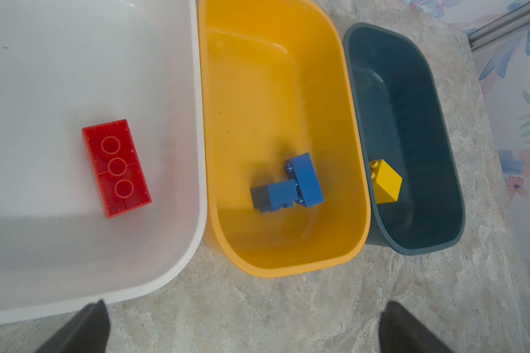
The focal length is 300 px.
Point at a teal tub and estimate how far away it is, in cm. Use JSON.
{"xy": [402, 103], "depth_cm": 42.4}
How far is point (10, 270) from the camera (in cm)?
19.6
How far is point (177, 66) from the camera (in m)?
0.254
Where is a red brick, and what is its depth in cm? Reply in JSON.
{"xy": [117, 168], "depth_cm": 22.5}
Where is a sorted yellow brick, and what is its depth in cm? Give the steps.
Location: (384, 179)
Endpoints: (384, 161), (390, 202)
Size in pixels = sqrt((390 - 384)^2 + (202 - 161)^2) = 41 px
Real size ≈ 4.6 cm
Distance = focal length * real size / size in pixels = 300 * 4.6 / 41 = 33.7 cm
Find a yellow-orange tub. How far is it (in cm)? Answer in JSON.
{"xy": [239, 34], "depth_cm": 33.4}
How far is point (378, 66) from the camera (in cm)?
42.4
